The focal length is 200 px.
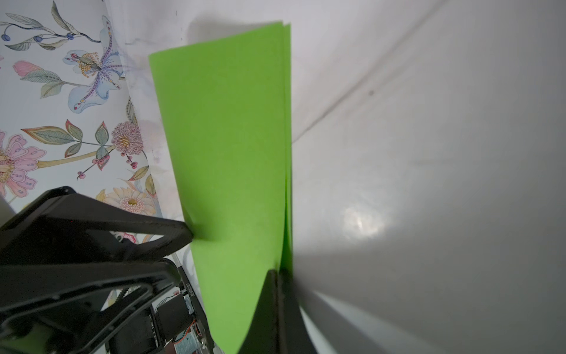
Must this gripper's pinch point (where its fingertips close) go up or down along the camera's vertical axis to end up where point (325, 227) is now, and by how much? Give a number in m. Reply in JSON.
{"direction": "up", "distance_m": 0.031}

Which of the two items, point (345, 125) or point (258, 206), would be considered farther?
point (258, 206)

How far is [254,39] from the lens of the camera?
0.208 ft

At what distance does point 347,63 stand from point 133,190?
716 mm

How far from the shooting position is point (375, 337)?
61 mm

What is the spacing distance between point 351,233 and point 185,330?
47.5cm

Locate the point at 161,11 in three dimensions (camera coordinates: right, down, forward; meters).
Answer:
(-0.083, -0.107, 0.144)

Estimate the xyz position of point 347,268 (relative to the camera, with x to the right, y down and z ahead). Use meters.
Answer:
(0.023, 0.030, 0.063)

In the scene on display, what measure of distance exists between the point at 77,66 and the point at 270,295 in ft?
2.319

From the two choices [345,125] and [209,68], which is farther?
[209,68]

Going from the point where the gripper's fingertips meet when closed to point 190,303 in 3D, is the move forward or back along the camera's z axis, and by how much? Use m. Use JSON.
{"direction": "forward", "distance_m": 0.311}

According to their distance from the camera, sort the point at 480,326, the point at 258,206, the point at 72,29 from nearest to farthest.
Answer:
the point at 480,326 < the point at 258,206 < the point at 72,29

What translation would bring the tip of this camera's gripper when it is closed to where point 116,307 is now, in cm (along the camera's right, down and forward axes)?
(-9.0, 2.4, 1.8)

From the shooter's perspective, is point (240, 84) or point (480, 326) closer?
point (480, 326)

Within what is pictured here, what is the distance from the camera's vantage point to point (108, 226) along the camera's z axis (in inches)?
4.60

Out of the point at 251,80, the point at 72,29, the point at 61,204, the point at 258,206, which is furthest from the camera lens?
the point at 72,29

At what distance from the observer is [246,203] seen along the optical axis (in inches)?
3.67

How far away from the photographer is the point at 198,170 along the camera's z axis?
4.29 inches

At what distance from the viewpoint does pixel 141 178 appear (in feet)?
1.990

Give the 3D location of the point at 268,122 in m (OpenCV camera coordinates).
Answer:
(-0.002, -0.015, 0.070)

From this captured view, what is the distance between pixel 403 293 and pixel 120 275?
0.384 ft

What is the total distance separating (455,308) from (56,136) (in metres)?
0.738

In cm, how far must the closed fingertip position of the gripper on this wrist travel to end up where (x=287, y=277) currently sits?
1.3

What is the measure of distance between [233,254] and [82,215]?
9.2 cm

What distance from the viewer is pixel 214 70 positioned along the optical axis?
3.05 inches

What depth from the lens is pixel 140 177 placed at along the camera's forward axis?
0.605 m

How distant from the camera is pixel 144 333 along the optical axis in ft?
1.147
